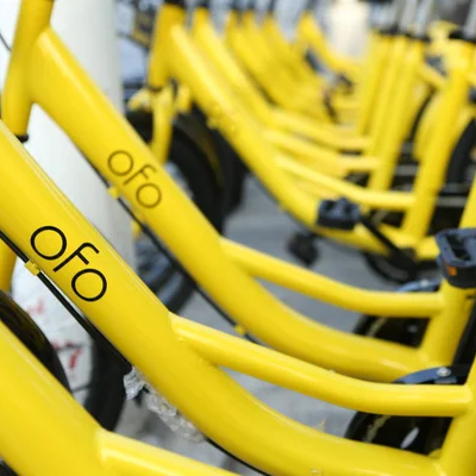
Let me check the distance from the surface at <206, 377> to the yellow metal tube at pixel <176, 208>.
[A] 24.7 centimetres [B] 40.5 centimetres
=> A
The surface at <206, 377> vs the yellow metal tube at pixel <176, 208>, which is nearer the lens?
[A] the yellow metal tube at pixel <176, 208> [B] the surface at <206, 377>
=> B
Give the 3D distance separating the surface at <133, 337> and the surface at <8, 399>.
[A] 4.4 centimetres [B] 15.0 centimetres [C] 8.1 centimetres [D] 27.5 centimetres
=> B
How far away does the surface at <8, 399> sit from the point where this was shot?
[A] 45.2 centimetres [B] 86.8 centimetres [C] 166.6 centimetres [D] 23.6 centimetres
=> B
